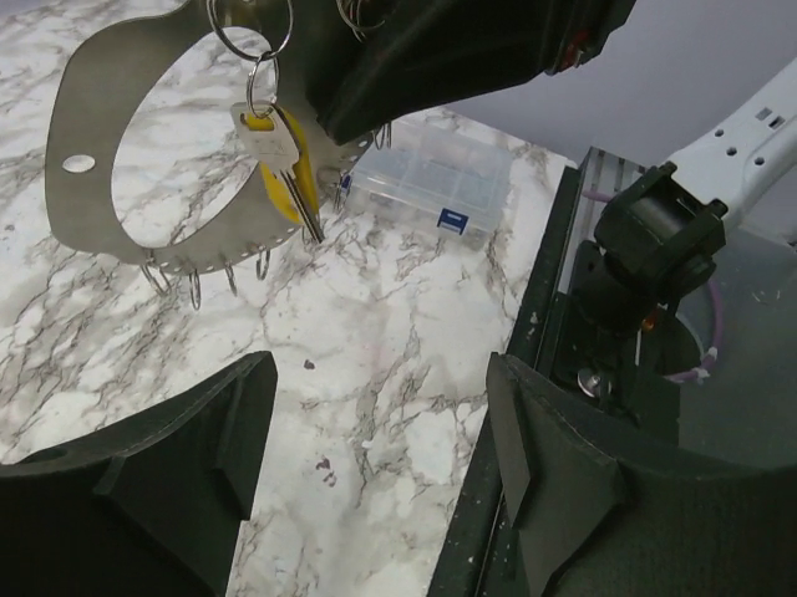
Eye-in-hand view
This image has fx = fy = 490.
(1) In the camera image, which one lacks the other on its right side: the white arm casing at 737,161 or the key at 275,148?
A: the key
B: the white arm casing
Solution: B
(2) With equal real widths, which would appear narrower in the image: the white arm casing at 737,161 or the key at 275,148?
A: the white arm casing
B: the key
Solution: A
(3) If the key at 275,148 and the white arm casing at 737,161 were packed in a box in reverse order from how the photo shows them, which side would the white arm casing at 737,161 be on, left or right?
A: left
B: right
Solution: A
